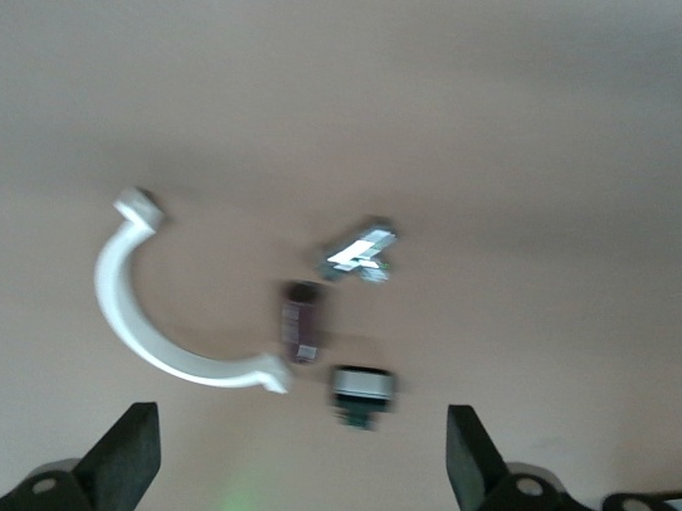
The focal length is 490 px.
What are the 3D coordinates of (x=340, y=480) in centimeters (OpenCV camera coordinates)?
(-0.1, 22.9, 49.8)

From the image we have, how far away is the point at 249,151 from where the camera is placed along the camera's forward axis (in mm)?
334

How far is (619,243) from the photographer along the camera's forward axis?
0.34 m

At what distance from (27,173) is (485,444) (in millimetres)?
372

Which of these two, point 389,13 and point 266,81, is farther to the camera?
point 266,81

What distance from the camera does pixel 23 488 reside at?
4.16 inches

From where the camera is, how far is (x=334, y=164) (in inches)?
13.14

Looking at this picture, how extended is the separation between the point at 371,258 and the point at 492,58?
6.00 inches

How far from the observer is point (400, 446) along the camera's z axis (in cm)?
46.5

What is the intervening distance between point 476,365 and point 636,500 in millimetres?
312

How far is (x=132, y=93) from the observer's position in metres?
0.32

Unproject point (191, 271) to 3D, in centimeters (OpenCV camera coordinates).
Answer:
(-11.9, 1.3, 38.7)

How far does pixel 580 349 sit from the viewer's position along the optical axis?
1.287ft

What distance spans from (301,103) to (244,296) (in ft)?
0.53

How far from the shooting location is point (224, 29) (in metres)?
0.30

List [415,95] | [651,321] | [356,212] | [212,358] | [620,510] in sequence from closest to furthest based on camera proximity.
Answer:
[620,510]
[415,95]
[356,212]
[651,321]
[212,358]

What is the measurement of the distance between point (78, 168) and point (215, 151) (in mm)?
107

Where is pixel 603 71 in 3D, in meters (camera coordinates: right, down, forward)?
(0.157, -0.111, 0.291)

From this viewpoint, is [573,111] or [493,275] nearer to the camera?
[573,111]

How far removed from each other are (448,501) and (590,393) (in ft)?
0.62

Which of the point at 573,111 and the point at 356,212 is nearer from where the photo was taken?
the point at 573,111

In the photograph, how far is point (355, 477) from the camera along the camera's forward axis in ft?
1.62

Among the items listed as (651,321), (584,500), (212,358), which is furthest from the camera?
(584,500)
